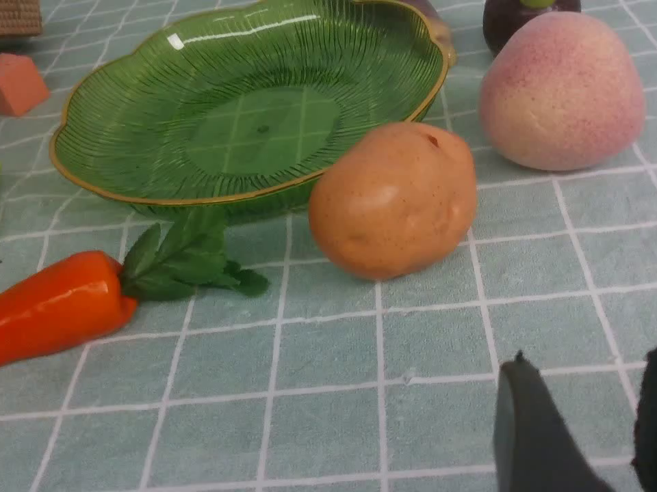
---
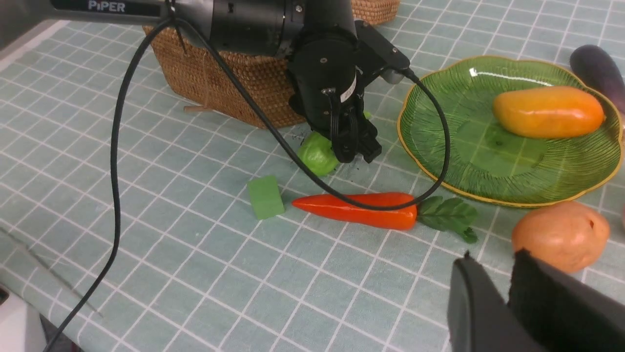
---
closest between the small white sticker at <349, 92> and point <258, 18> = point <258, 18>
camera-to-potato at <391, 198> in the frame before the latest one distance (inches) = 10.2
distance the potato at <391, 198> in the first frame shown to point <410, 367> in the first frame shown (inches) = 2.9
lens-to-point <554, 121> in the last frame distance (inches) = 19.9
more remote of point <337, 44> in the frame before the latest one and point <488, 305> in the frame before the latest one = point <337, 44> in the frame before the latest one
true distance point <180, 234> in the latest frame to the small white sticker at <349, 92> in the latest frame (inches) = 10.6
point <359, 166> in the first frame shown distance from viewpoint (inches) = 10.5
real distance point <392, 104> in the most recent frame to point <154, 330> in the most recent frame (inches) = 16.4
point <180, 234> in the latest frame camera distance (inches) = 20.9
